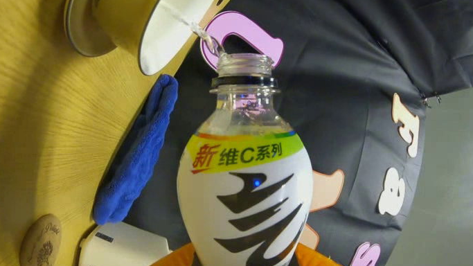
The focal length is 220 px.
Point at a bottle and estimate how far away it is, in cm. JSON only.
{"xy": [246, 168], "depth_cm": 7.7}
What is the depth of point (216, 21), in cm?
58.5
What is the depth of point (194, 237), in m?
0.091
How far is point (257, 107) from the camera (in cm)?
9.8
